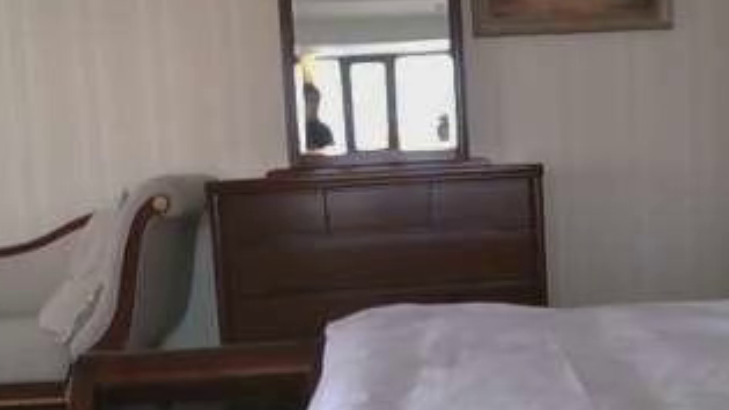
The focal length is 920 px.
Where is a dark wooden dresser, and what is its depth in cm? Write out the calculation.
Pixel: (313, 246)
Endpoints: (217, 260), (542, 242)
Apparent size = √((542 − 217)² + (260 − 242)²) = 325 px
Actual size ≈ 113.3 cm
Distance = focal length × actual size / apparent size = 920 × 113.3 / 325 = 320.7 cm
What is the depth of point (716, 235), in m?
3.77
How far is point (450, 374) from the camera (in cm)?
124.1
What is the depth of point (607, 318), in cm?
157.3
